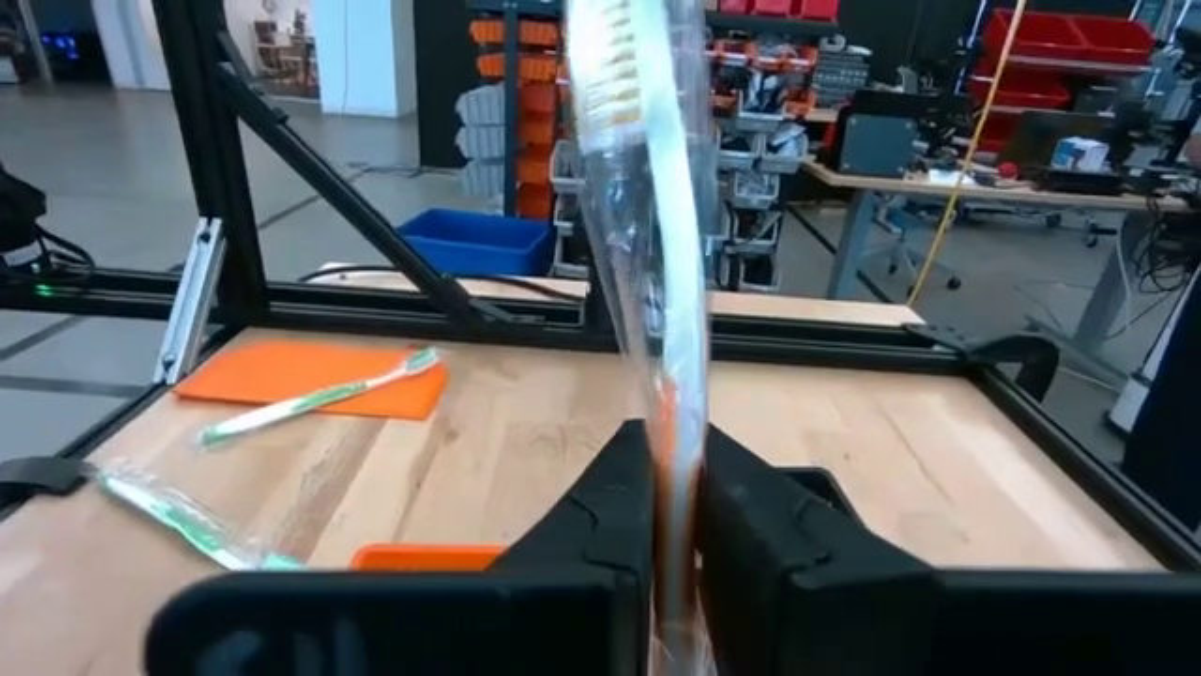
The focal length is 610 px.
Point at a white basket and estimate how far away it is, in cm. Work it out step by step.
Position in the image: (481, 102)
Edges: (456, 105), (503, 105)
Apparent span = 503 - 456 = 47 px
Real span ~ 19.9 cm
Distance from the camera = focal length * real span / apparent span = 610 * 19.9 / 47 = 258.3 cm
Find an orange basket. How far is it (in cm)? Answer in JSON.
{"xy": [535, 34], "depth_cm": 227.7}
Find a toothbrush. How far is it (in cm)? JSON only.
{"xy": [423, 359], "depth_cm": 52.4}
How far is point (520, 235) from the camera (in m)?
2.406
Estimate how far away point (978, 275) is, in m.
3.492
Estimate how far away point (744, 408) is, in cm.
52.8
